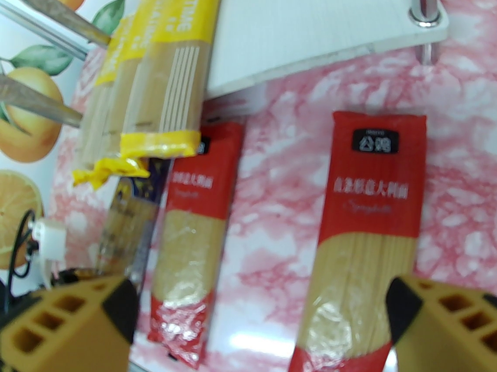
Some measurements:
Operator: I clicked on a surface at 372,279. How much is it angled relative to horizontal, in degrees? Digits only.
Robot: 10
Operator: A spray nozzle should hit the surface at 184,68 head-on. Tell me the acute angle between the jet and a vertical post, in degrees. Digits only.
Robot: 24
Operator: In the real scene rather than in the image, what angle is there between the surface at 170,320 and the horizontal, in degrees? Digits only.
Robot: 6
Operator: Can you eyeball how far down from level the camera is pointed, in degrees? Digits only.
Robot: 56
